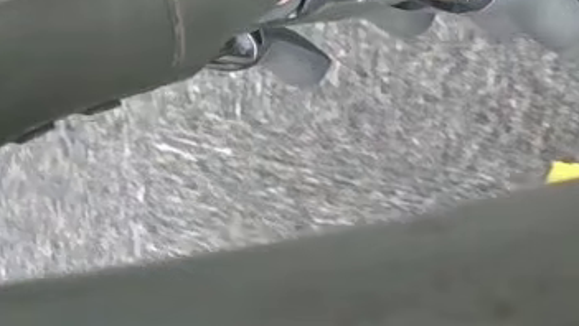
3D dist the spot at pixel <235, 173> to the spot at pixel <550, 145> (cm): 19.4
the spot at pixel <193, 127> vs the spot at pixel <513, 102> closest: spot at pixel <513, 102>
the spot at pixel <538, 111> depth value (cm): 35.5
farther from lens, the spot at pixel <365, 181> or the spot at pixel <550, 145>: spot at pixel <365, 181>
lens-to-spot at pixel <334, 195> distance (cm): 41.8
